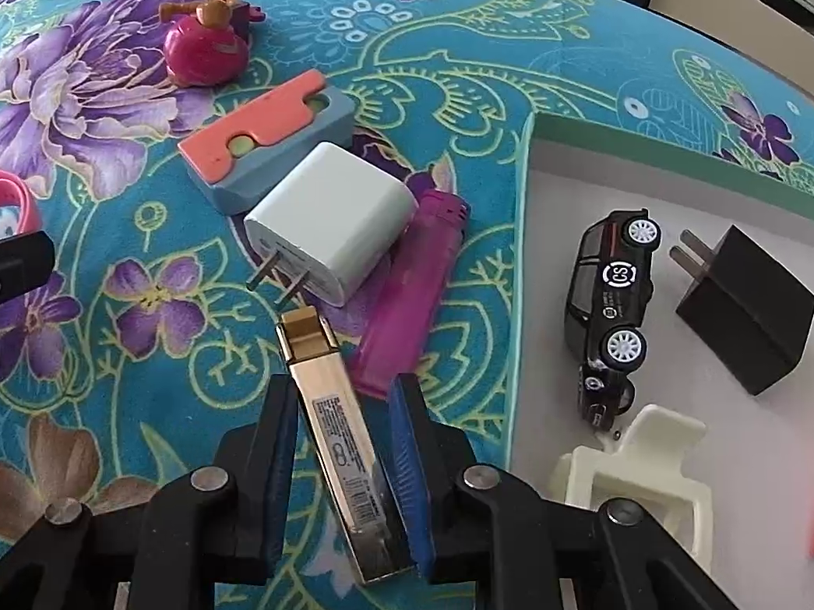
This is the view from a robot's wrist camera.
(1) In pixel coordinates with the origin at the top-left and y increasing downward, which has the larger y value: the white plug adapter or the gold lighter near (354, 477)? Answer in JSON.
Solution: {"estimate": "the gold lighter"}
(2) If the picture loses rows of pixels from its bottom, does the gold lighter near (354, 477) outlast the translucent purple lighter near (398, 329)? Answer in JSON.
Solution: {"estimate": "no"}
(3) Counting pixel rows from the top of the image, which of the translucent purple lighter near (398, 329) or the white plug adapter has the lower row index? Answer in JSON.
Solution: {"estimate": "the white plug adapter"}
